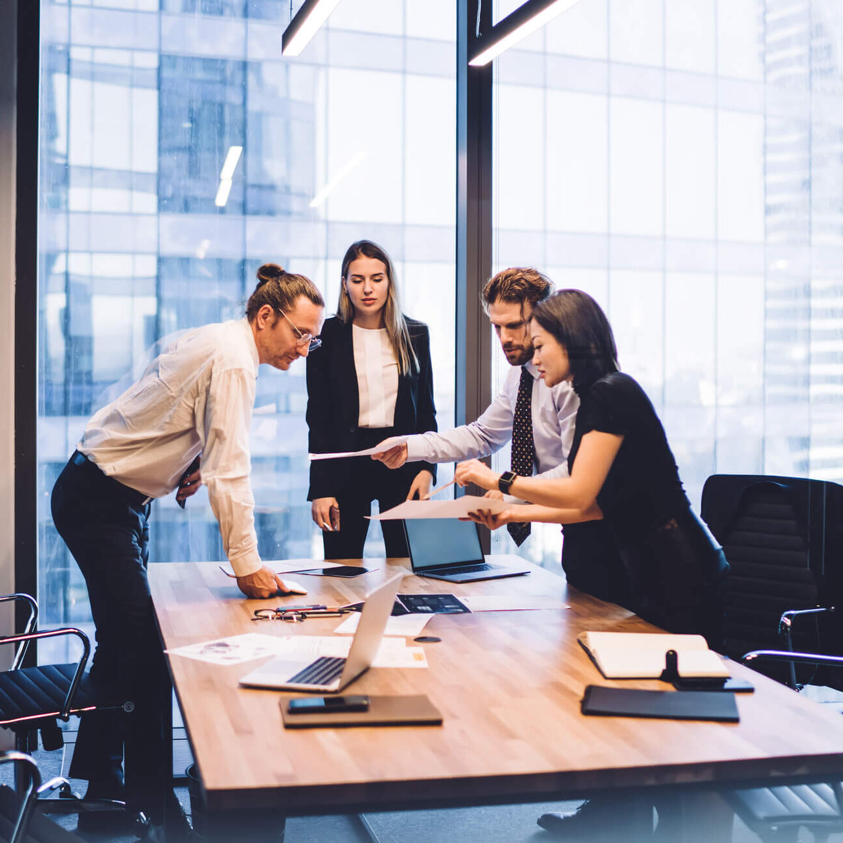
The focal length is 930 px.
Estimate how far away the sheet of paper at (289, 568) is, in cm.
297.9
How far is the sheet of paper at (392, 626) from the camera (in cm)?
218.9
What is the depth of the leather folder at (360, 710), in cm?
153.9
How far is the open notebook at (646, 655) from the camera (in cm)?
183.8
